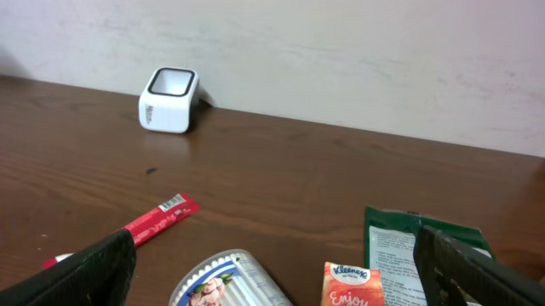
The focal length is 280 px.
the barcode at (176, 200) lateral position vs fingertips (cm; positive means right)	-11.6
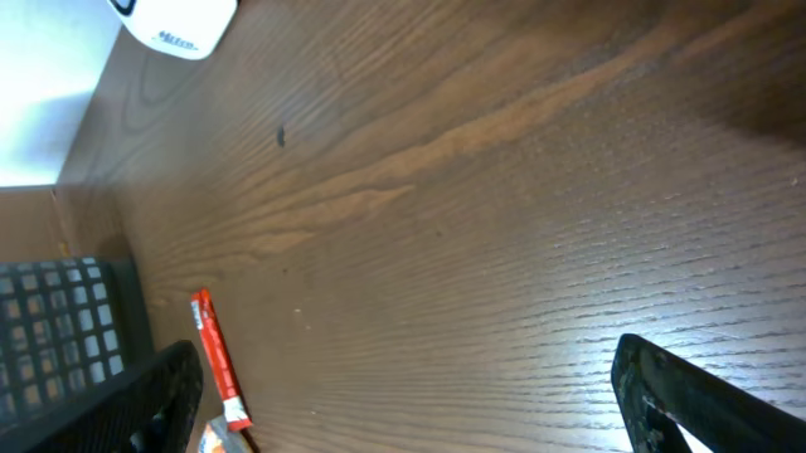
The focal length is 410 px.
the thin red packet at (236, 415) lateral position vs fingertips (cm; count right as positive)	-17.7
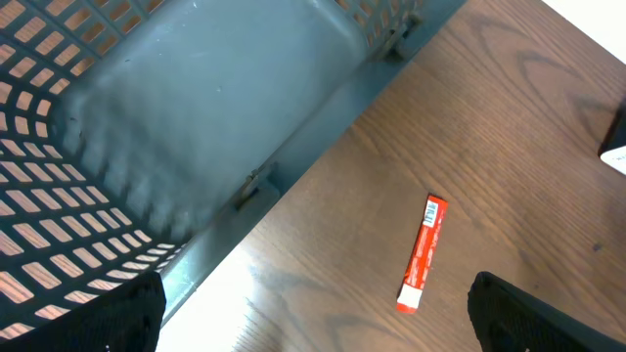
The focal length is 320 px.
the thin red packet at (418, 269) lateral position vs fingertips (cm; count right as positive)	+13.8
